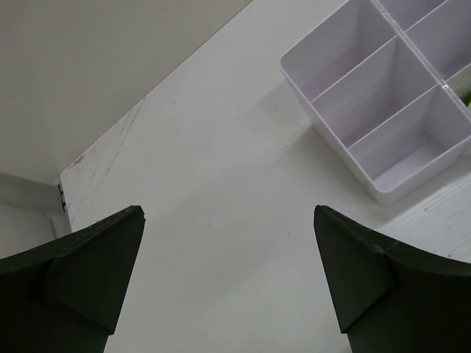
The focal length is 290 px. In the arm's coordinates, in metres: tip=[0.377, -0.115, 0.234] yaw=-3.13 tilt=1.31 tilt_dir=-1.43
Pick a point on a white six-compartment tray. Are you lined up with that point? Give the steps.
White six-compartment tray: pixel (378, 76)
Where the gripper would land if lowered vertically: (314, 258)
Gap right in the image ≈ 0.098 m
Gap up in the image ≈ 0.159 m
Image right, in the arm's axes = (cos(yaw), sin(yaw)) = (cos(-3.13), sin(-3.13)) = (-1.000, -0.012)
Image up, in the arm's axes = (-sin(yaw), cos(yaw)) = (0.012, -1.000)
Move = gap right · image right + gap up · image up = 0.098 · (-1.000, -0.012) + 0.159 · (0.012, -1.000) = (-0.096, -0.160) m
Target = tip + move = (0.377, -0.115) + (-0.096, -0.160) = (0.281, -0.275) m
Distance to move = √((-0.096)² + (-0.160)²) = 0.187 m
Lined up (within 0.02 m)? 0.187 ≥ 0.02, so no
